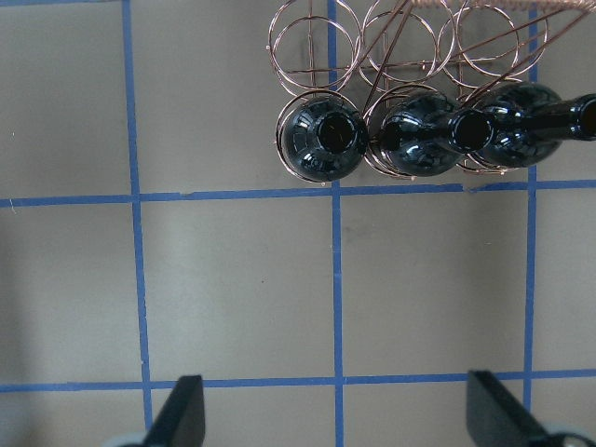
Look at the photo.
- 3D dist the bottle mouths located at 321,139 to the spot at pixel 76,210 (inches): 15.4
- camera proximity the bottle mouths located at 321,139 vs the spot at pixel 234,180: bottle mouths located at 321,139
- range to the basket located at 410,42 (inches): 19.8
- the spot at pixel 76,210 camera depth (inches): 20.7
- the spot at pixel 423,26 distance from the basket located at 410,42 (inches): 0.9
